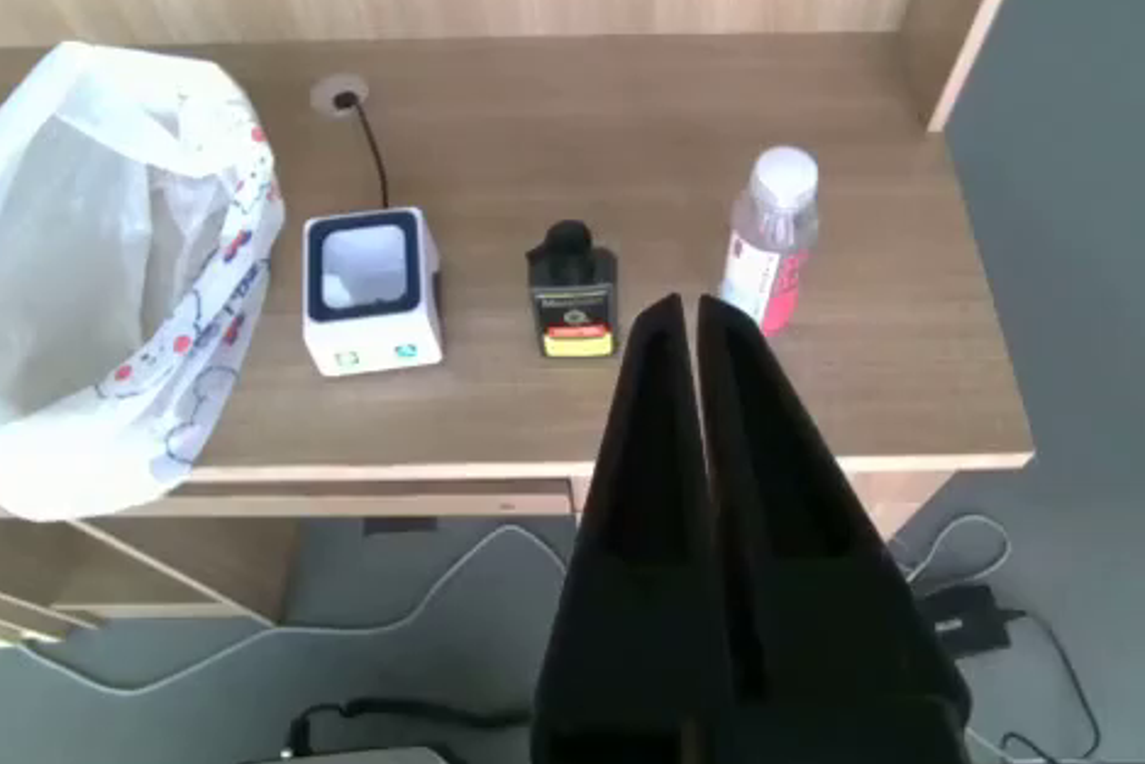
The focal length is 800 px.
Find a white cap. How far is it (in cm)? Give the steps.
Location: (782, 181)
Edge pixels: (753, 178), (816, 178)
Size in the image = 816 − 753 = 63 px
Physical size ≈ 3.6 cm
Depth = focal length × physical size / size in the image = 800 × 3.6 / 63 = 45.7 cm
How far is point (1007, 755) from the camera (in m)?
1.175
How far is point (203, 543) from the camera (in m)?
1.029
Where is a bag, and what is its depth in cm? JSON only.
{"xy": [76, 277], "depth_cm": 64.7}
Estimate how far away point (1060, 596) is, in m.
1.286
